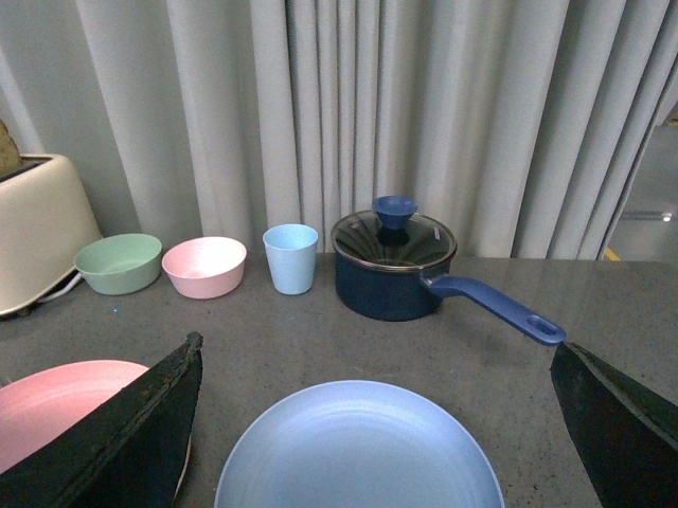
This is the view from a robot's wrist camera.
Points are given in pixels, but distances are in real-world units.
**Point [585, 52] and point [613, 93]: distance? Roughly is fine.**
0.07 meters

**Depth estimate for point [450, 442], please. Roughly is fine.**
0.38 meters

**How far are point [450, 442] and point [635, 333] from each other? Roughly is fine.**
0.33 meters

